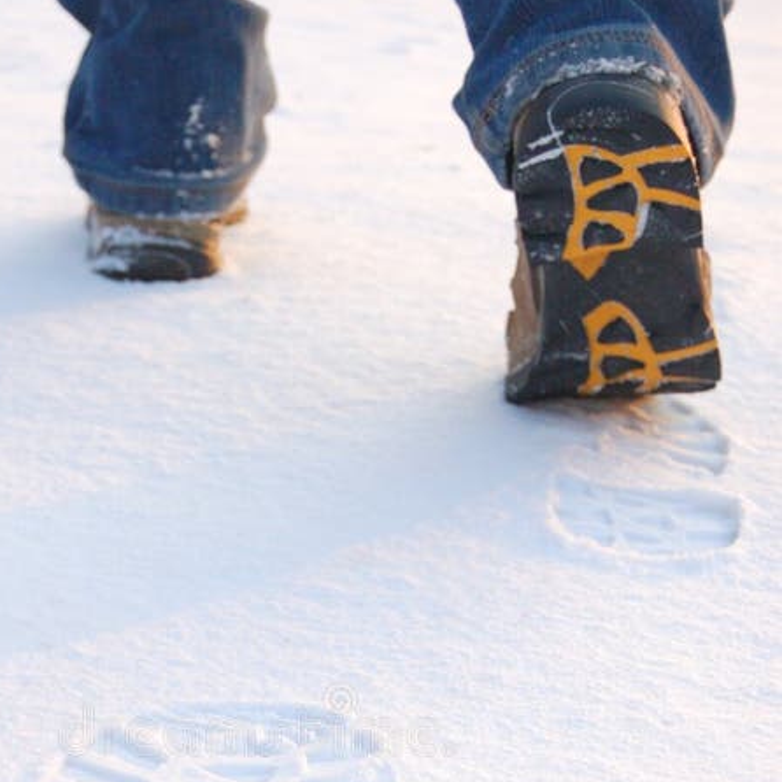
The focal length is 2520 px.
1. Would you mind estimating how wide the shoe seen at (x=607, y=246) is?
about 0.1m
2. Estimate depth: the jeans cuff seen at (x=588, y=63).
about 1.4m
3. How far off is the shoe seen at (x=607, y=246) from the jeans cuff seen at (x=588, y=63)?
about 0.1m
